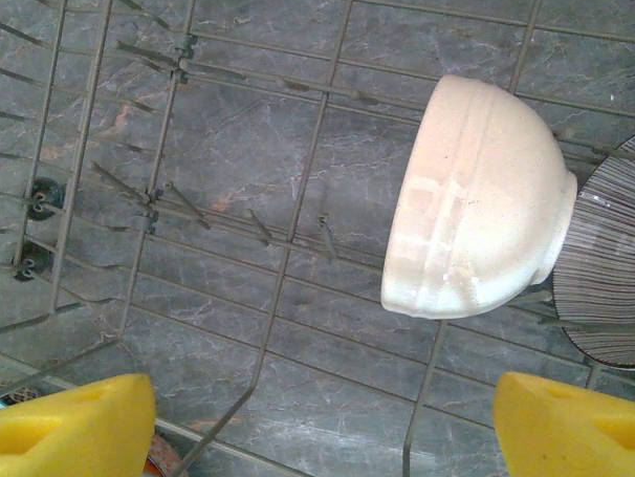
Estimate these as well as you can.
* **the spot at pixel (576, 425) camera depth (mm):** 66
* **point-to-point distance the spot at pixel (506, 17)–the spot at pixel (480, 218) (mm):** 198
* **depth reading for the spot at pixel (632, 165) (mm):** 206
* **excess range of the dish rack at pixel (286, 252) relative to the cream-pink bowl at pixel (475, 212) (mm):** 125
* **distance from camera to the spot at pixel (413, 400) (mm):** 273
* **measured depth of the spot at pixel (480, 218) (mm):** 146
